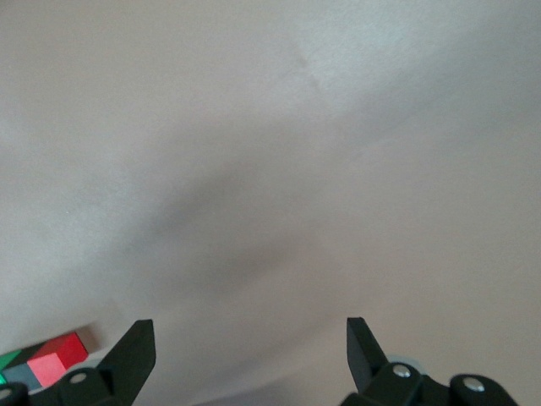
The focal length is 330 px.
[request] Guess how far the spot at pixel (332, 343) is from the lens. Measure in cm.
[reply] 38.2
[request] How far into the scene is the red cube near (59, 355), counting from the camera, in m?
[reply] 0.346
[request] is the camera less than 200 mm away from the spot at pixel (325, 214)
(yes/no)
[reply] No
